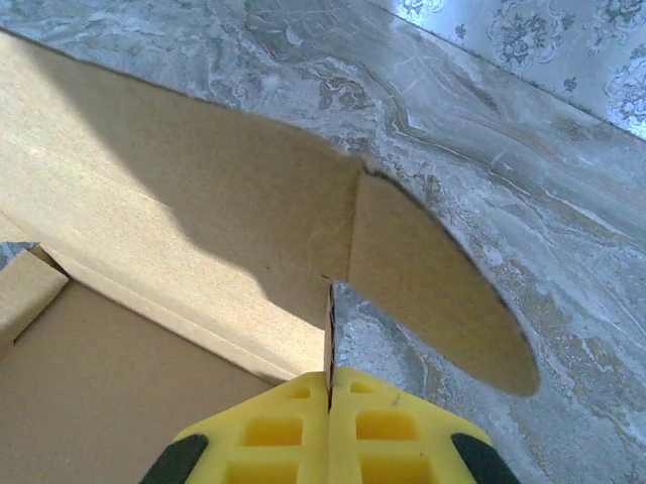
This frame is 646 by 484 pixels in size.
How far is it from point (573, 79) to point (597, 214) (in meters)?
0.14

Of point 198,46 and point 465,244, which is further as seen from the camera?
point 198,46

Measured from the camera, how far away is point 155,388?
22.8 centimetres

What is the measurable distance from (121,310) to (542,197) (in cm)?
32.3

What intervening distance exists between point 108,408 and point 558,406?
0.27 meters

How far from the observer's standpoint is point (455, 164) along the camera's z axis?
1.075ft

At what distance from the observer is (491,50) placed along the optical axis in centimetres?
38.6

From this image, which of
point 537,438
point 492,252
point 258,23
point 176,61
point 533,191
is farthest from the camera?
point 258,23

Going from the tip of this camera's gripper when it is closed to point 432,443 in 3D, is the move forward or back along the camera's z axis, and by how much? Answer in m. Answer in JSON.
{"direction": "back", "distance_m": 0.032}

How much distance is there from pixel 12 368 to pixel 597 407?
0.35 m

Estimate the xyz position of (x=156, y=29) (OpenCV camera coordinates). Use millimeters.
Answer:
(-171, -217, 398)

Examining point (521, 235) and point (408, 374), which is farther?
point (521, 235)

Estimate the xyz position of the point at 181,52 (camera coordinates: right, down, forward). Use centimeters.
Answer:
(-14.0, -18.6, 38.3)

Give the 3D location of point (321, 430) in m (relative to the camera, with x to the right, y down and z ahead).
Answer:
(0.000, 0.031, 0.066)

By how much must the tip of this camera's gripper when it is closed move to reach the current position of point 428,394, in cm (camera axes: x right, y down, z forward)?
(6.3, 5.8, 14.7)

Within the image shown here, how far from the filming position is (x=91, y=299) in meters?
0.25

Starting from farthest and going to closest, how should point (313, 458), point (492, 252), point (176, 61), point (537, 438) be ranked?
point (176, 61)
point (492, 252)
point (537, 438)
point (313, 458)

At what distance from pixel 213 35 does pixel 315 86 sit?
0.13 metres

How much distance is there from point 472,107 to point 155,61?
303mm

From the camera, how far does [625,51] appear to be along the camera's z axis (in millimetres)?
317

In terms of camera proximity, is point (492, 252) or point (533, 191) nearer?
point (492, 252)

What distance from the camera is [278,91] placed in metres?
0.36

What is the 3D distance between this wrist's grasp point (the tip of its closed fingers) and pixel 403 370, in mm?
167

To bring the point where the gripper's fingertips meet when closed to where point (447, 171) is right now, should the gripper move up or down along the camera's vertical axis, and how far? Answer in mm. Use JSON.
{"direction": "up", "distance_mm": 94}

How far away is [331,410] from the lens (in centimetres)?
7.2

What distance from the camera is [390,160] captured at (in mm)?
327

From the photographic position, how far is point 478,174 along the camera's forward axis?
324 millimetres
